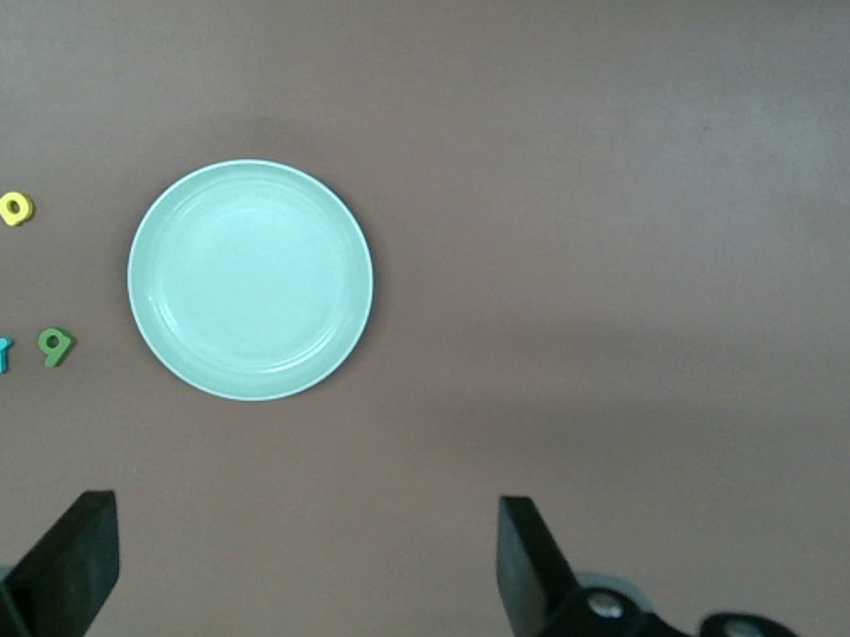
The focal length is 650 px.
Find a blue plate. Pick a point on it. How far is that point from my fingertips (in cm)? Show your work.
Where the fingertips would meet: pixel (313, 510), depth ≈ 16.4 cm
Blue plate: pixel (248, 262), depth ≈ 54.6 cm
Ahead = object depth - fingertip depth = 54.6 - 16.4 = 38.2 cm
Right of the fingertips ≈ -7.9 cm
Down from the fingertips ≈ -7.0 cm
Distance = √(ahead² + right² + down²) = √(38.2² + (-7.9)² + (-7.0)²) = 39.6 cm
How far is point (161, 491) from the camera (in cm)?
58.3
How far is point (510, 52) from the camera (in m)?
0.53
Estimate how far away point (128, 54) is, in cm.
52.2
